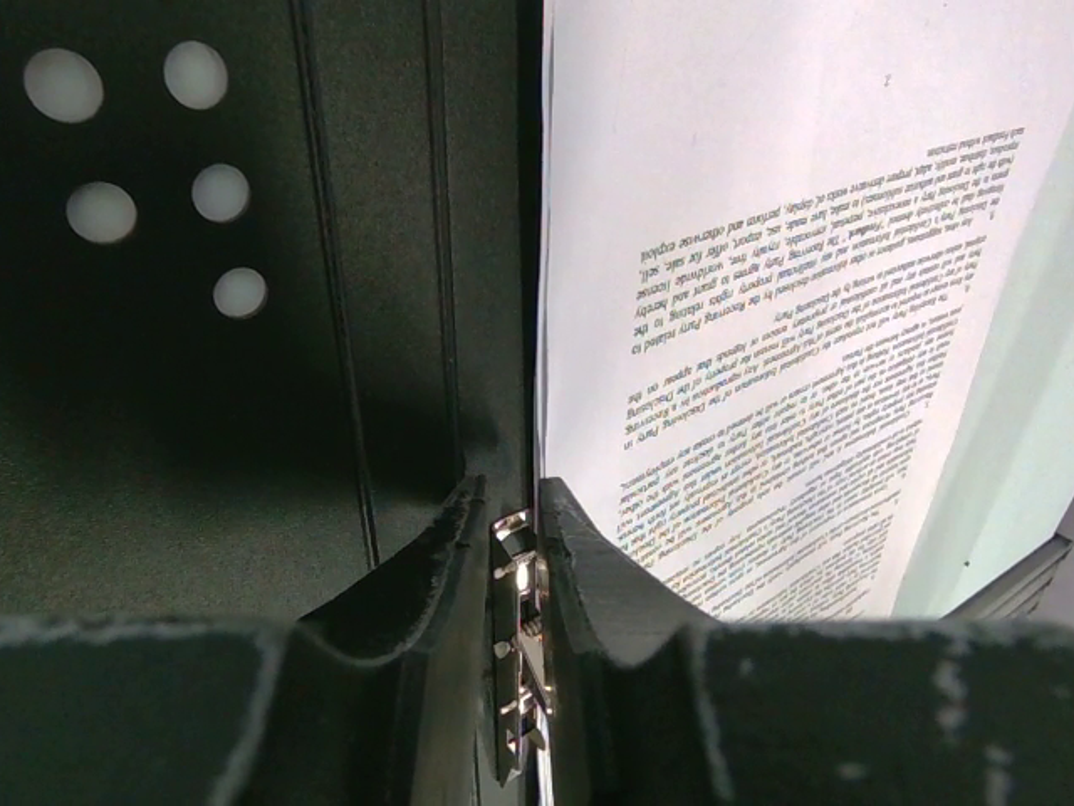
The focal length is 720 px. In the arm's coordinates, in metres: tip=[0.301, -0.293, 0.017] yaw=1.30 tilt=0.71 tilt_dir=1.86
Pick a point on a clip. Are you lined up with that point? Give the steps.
Clip: pixel (512, 670)
Where the gripper would land if lowered straight down: (489, 479)
Error right in the image: about 0.002 m
Error up in the image: about -0.057 m
Image right, in the arm's axes = (cos(yaw), sin(yaw)) = (cos(1.30), sin(1.30)) = (0.267, 0.964)
Image up, in the arm's axes = (-sin(yaw), cos(yaw)) = (-0.964, 0.267)
Move = error right * image right + error up * image up = 0.002 * (0.267, 0.964) + (-0.057) * (-0.964, 0.267) = (0.055, -0.013) m
New position = tip + move = (0.301, -0.293) + (0.055, -0.013) = (0.356, -0.306) m
Distance to move = sqrt(0.055^2 + (-0.013)^2) = 0.057 m
Lined up (within 0.02 m)? 0.057 >= 0.02, so no
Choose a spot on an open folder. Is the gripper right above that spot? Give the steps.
Open folder: pixel (136, 472)
Where the gripper would land if lowered straight down: (489, 479)
Error right in the image: about -0.064 m
Error up in the image: about 0.028 m
Image right, in the arm's axes = (cos(yaw), sin(yaw)) = (cos(1.30), sin(1.30)) = (0.267, 0.964)
Image up, in the arm's axes = (-sin(yaw), cos(yaw)) = (-0.964, 0.267)
Move = error right * image right + error up * image up = -0.064 * (0.267, 0.964) + 0.028 * (-0.964, 0.267) = (-0.044, -0.054) m
New position = tip + move = (0.301, -0.293) + (-0.044, -0.054) = (0.257, -0.347) m
Distance to move = sqrt((-0.044)^2 + (-0.054)^2) = 0.070 m
Lined up (within 0.02 m)? 0.070 >= 0.02, so no
